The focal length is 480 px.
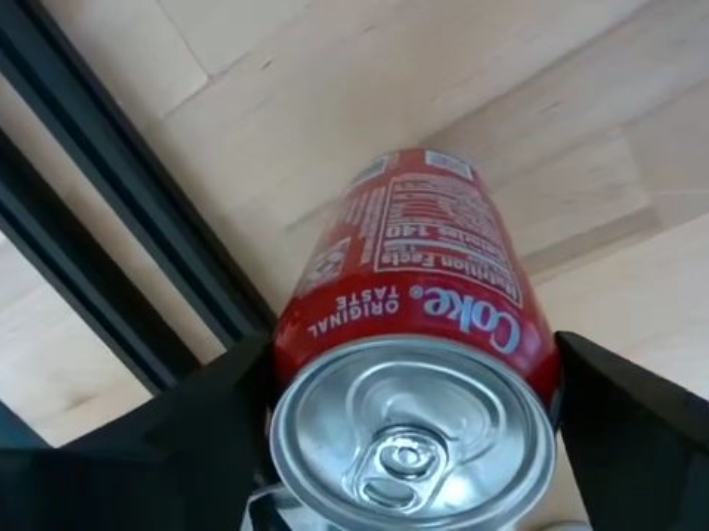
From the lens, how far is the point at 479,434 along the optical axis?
82 millimetres

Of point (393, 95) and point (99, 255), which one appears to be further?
point (99, 255)

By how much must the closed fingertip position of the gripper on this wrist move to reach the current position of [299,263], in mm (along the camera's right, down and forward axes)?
(-34, -21, 106)

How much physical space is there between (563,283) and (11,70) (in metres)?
0.233

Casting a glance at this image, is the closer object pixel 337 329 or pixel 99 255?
pixel 337 329

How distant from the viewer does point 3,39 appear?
0.177 meters

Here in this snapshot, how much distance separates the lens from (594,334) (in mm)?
209

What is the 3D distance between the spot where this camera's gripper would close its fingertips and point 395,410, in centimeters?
2.8

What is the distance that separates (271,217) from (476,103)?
0.095 metres

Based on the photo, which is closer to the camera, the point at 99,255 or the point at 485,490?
the point at 485,490

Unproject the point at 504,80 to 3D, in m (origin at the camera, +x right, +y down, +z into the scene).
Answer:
(0.053, -0.066, 0.171)

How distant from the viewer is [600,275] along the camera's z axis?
19.7 centimetres

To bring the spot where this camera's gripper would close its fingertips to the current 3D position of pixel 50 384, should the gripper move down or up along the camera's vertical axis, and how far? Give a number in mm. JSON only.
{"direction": "down", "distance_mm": 48}

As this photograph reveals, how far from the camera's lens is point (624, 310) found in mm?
202

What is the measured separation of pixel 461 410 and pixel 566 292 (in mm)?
141

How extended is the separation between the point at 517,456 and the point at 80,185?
0.691 ft

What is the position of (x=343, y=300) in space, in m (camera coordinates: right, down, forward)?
(-0.002, 0.006, 0.085)

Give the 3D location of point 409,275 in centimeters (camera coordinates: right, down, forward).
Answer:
(1.0, 0.2, 8.5)

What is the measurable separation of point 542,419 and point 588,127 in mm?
132

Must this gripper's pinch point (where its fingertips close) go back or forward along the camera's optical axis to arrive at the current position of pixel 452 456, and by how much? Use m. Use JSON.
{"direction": "back", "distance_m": 0.025}

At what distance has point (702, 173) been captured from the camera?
17.4 cm

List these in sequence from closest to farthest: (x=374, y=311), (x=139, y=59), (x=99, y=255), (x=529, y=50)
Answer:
(x=374, y=311), (x=529, y=50), (x=139, y=59), (x=99, y=255)

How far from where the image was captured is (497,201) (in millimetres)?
189

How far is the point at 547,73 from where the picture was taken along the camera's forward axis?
167mm

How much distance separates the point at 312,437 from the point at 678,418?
57 millimetres

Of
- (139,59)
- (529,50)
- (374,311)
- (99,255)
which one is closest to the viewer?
(374,311)

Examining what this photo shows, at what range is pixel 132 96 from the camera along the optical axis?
19.3cm
